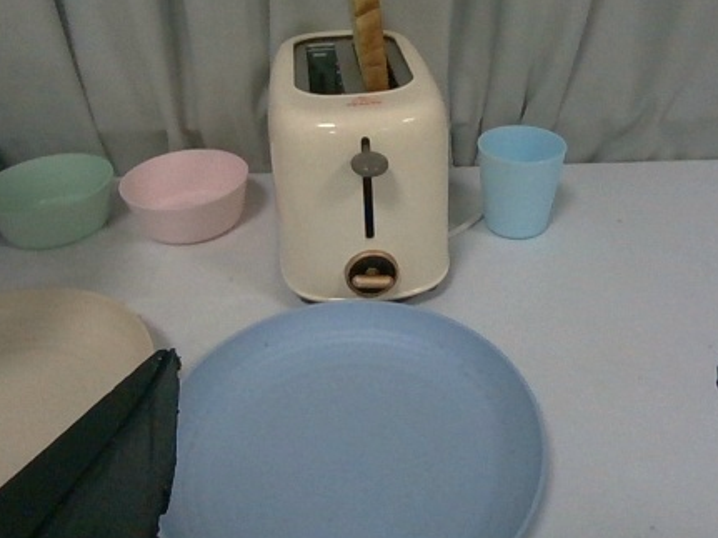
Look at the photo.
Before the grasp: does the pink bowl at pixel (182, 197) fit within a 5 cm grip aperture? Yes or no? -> no
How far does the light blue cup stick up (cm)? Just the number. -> 8.4
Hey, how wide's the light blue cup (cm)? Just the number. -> 6.5
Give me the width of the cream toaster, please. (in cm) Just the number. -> 12.5
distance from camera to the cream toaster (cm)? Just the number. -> 43.2
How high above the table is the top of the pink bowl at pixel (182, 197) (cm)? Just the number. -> 4.4
